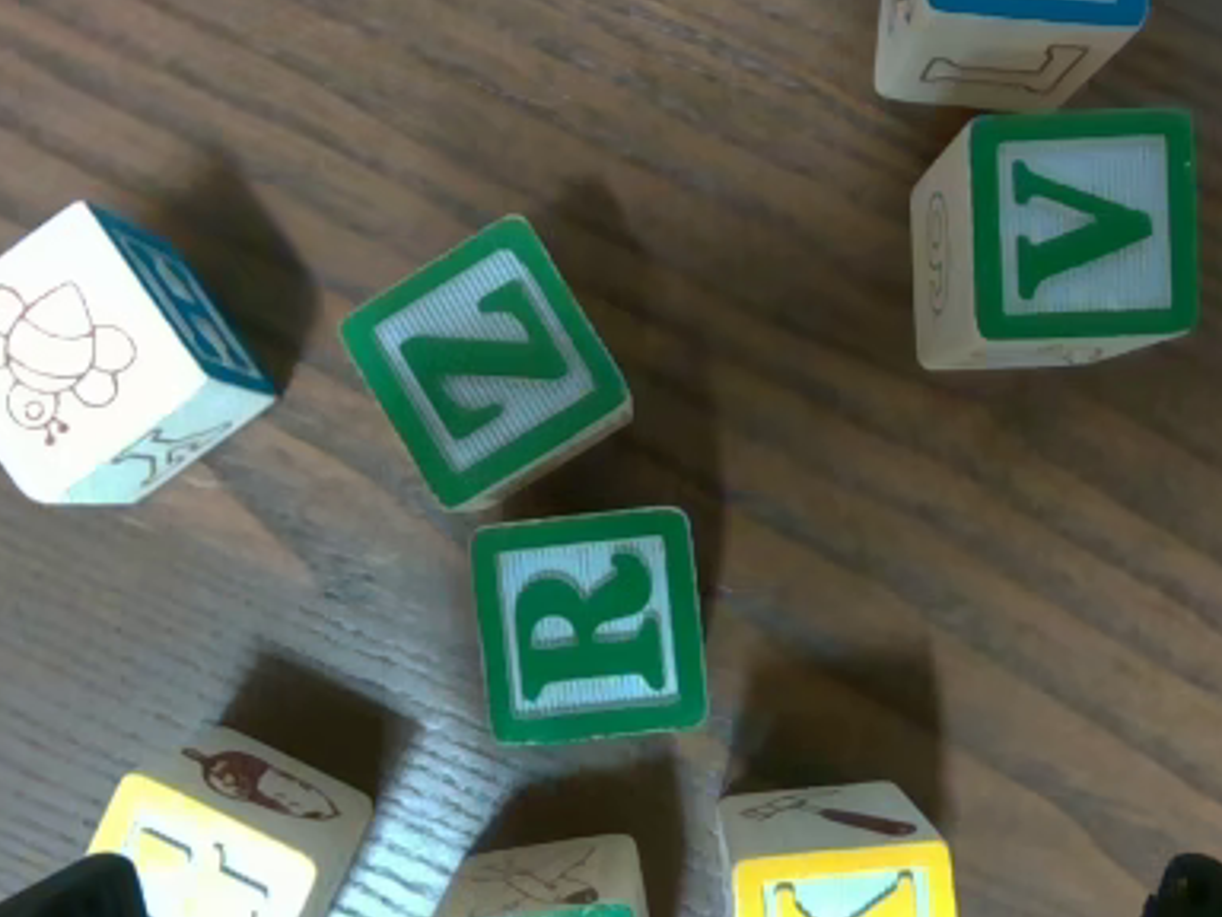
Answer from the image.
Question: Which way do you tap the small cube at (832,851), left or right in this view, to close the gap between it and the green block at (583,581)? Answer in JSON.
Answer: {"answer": "left"}

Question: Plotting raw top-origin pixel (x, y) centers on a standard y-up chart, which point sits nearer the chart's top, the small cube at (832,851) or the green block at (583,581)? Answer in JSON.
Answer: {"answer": "the small cube"}

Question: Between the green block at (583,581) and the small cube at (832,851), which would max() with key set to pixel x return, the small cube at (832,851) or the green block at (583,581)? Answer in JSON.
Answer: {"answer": "the small cube"}

